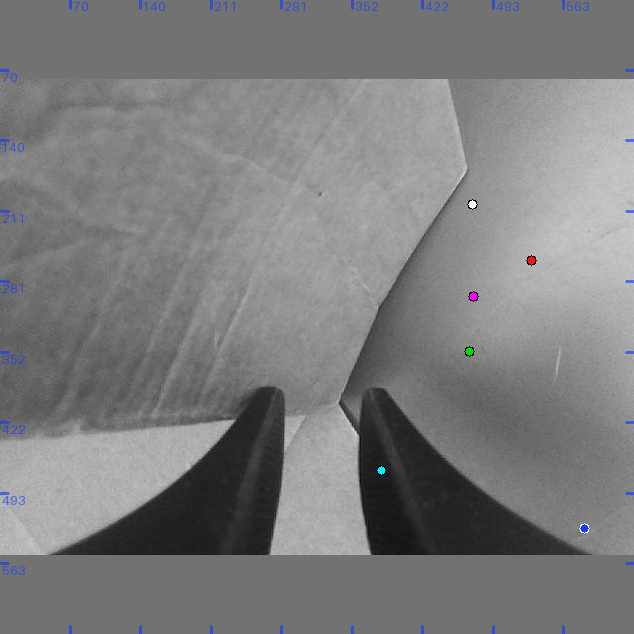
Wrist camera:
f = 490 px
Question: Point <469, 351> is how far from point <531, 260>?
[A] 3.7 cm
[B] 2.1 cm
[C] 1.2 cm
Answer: A

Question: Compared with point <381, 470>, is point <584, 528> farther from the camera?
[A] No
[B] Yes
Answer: B

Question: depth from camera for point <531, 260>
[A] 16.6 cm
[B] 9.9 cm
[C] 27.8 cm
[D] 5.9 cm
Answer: A

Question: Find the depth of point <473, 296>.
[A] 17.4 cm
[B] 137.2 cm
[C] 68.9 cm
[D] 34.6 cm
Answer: A

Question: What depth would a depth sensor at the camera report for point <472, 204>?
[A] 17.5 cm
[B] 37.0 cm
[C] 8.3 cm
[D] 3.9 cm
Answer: A

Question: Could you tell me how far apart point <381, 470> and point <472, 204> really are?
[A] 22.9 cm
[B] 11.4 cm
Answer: B

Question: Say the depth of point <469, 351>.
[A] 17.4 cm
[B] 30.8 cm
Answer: A

